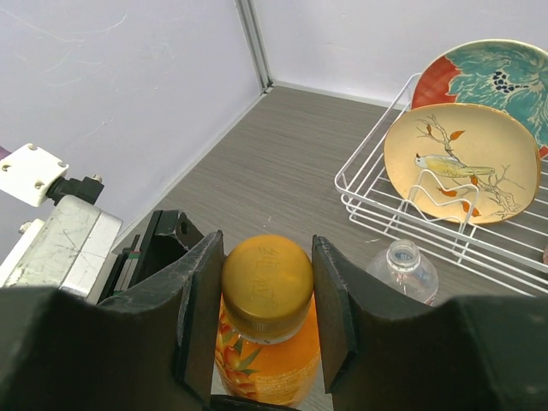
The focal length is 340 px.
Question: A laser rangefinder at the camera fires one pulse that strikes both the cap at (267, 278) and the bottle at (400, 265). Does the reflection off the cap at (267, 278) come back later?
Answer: No.

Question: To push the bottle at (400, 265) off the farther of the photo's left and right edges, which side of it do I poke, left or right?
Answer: Right.

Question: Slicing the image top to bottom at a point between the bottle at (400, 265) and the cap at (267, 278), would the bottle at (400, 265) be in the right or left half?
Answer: Right.

